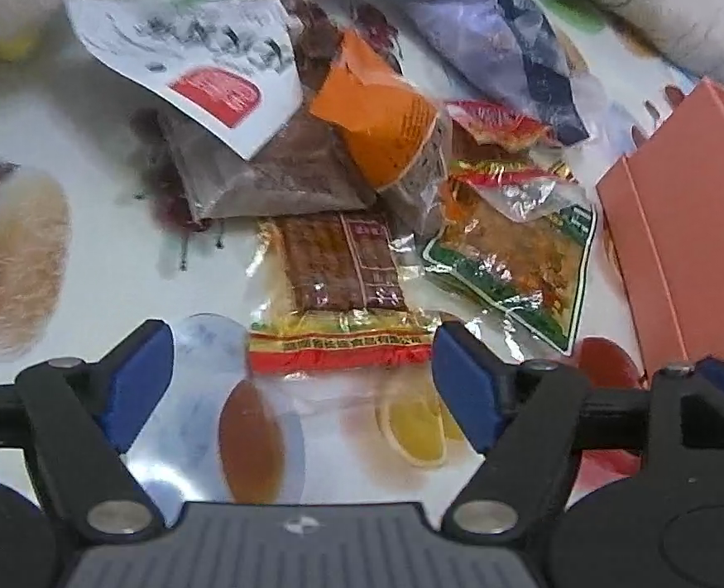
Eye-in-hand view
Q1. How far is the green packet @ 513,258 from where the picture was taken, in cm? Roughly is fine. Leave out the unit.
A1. 32

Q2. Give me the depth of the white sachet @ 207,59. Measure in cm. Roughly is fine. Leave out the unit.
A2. 25

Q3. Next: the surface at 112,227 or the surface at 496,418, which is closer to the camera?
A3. surface at 496,418

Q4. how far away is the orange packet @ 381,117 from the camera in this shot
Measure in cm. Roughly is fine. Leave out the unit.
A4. 27

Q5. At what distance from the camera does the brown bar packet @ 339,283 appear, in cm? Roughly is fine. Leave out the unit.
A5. 27

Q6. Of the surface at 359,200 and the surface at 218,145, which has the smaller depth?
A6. surface at 218,145

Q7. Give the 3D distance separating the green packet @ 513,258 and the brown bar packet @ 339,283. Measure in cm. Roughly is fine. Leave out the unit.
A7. 10

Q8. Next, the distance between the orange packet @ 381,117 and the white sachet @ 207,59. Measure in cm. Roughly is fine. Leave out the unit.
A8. 8

